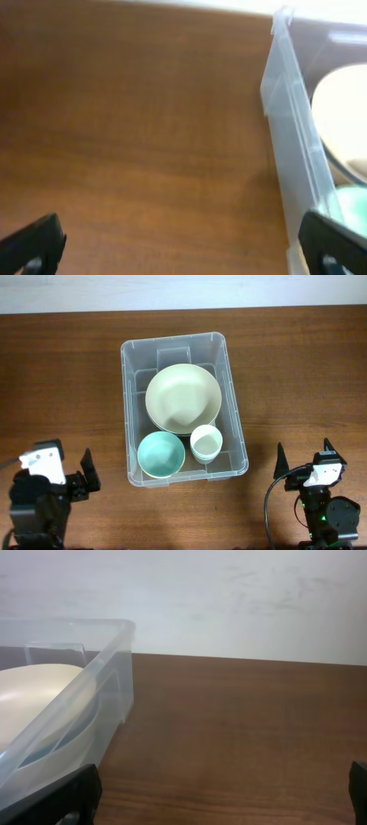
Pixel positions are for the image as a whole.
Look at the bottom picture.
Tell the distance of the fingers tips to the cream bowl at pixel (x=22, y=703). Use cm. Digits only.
38.5
